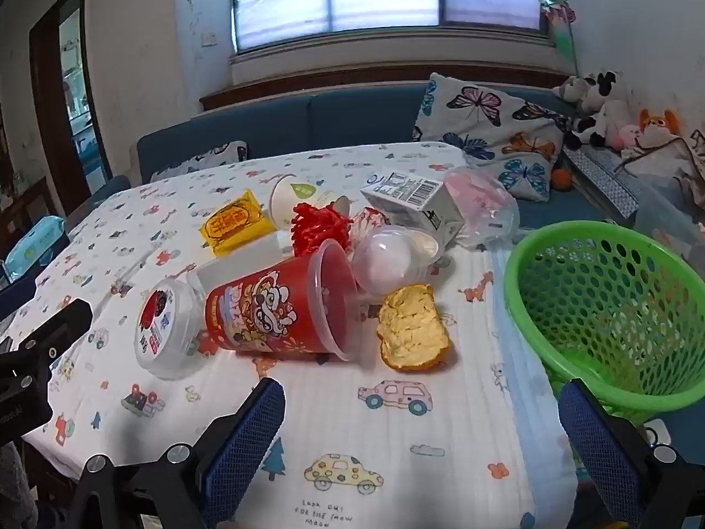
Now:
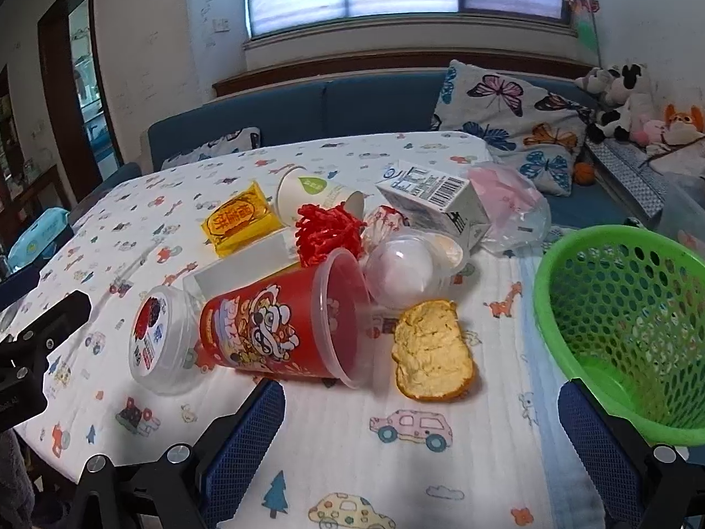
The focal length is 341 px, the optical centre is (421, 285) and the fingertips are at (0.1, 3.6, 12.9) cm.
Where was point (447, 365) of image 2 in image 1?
[426, 342]
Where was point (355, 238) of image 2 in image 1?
[343, 233]
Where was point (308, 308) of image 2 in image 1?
[304, 289]
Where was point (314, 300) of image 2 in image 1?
[309, 282]
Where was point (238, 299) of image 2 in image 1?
[241, 285]
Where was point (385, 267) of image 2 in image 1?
[370, 258]
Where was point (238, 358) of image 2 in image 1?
[240, 337]
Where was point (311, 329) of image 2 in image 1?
[307, 307]
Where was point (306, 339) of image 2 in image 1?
[303, 314]
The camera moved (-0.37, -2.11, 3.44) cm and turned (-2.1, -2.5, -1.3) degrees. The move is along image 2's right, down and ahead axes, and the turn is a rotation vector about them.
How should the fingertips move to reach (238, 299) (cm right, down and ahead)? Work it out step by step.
In image 1: (241, 285)
Lens distortion: too large to triangulate
Estimated depth ≈ 20.4 cm
Right of the camera ≈ -12.3 cm
Down from the camera ≈ 1.0 cm
From the fingertips = (right, down, depth) - fingertips = (-12.3, 1.0, 20.4) - (0.1, 3.6, 12.9) = (-12.4, -2.6, 7.5) cm
If I closed now, would that point be between the fingertips? no
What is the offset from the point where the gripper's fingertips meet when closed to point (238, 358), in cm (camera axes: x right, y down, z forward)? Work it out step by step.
In image 1: (240, 337)
Lens distortion: too large to triangulate
Estimated depth ≈ 20.3 cm
Right of the camera ≈ -12.5 cm
Down from the camera ≈ 5.0 cm
From the fingertips = (right, down, depth) - fingertips = (-12.5, 5.0, 20.3) - (0.1, 3.6, 12.9) = (-12.6, 1.4, 7.4) cm
If I closed now, would that point be between the fingertips? no
